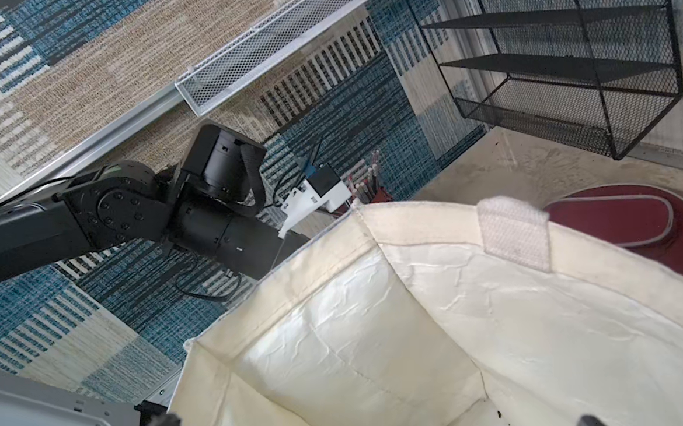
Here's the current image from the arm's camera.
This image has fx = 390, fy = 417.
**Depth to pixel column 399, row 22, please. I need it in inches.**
I'd estimate 29.5 in.

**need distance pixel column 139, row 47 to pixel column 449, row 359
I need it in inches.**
The distance is about 24.2 in.

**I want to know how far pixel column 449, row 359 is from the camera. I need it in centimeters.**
It's 36.0 cm away.

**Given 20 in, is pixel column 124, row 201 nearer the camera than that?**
yes

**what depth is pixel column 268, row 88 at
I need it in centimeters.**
Pixel column 268, row 88 sits about 71.7 cm away.

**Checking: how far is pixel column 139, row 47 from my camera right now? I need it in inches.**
The depth is 25.1 in.

